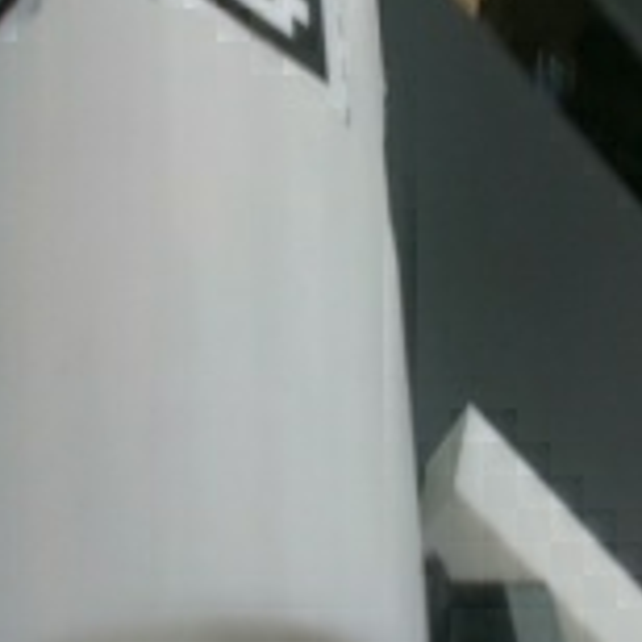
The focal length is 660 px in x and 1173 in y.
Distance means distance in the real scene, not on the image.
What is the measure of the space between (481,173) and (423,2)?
6.2 centimetres

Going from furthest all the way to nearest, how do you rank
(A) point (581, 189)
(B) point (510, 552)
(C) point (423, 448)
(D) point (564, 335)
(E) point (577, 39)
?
(E) point (577, 39)
(A) point (581, 189)
(D) point (564, 335)
(C) point (423, 448)
(B) point (510, 552)

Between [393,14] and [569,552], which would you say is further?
[393,14]

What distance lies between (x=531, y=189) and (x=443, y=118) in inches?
1.97

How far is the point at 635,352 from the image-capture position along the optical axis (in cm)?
31.7

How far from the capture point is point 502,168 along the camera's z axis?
12.60 inches

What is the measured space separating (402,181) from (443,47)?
0.063 meters

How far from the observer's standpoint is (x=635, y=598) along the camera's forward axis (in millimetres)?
228

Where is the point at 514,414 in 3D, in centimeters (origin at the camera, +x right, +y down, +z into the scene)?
(8.2, 2.2, 27.6)

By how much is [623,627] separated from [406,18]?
0.188m

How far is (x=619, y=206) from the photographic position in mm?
347

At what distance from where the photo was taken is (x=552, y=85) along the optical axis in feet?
3.386

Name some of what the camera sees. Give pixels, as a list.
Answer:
- shade [135,385]

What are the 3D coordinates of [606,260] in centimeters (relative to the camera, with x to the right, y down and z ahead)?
(14.6, -1.7, 33.0)

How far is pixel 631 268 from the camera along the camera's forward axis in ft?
1.098

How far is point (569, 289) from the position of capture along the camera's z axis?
0.312 m

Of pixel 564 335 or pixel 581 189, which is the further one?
pixel 581 189

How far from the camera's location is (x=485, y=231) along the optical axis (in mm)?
303
